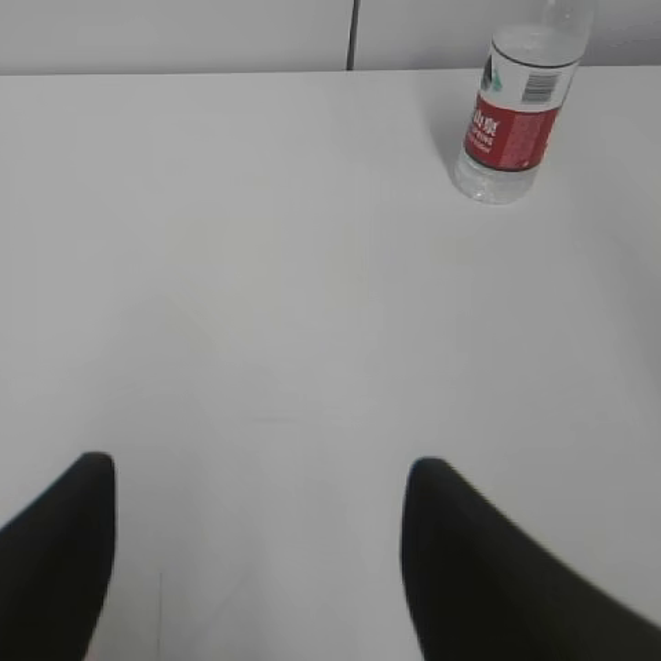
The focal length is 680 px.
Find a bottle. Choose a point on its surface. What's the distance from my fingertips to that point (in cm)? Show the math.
Where the fingertips would meet: at (266, 486), depth ≈ 12.0 cm
Bottle: at (539, 42), depth ≈ 45.4 cm
Forward = object depth - fingertip depth = 45.4 - 12.0 = 33.4 cm
Right of the fingertips ≈ 18.8 cm
Down from the fingertips ≈ -20.9 cm
Total distance = √(forward² + right² + down²) = √(33.4² + 18.8² + (-20.9)²) = 43.7 cm
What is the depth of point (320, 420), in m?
0.407
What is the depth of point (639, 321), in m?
0.459
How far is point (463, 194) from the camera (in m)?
0.557
